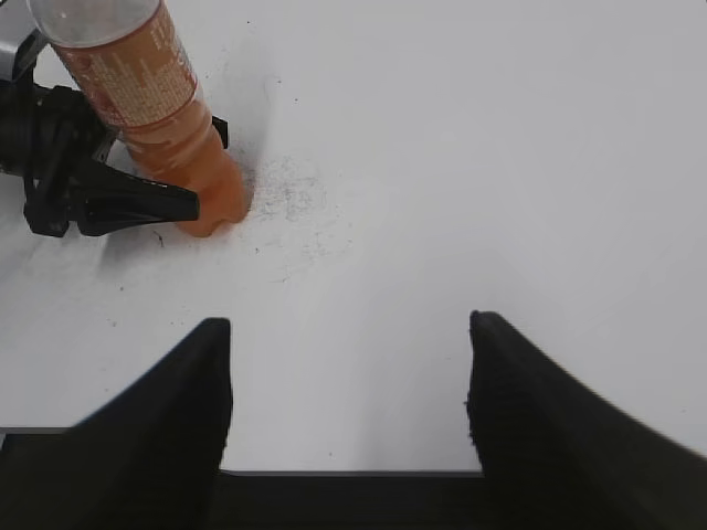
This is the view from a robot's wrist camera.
Question: Ranking the bottle @ [156, 110] and the surface at [503, 289] by distance from the camera, which comes out farther?
A. the surface at [503, 289] B. the bottle @ [156, 110]
Answer: A

Question: I need to know which of the surface at [156, 168] and the surface at [160, 18] is farther from the camera.
A. the surface at [156, 168] B. the surface at [160, 18]
Answer: A

Question: What's the length of the vector from the surface at [344, 261] to the bottle @ [156, 110]?
A. 2.4 inches B. 3.8 inches C. 5.9 inches D. 1.6 inches
Answer: C

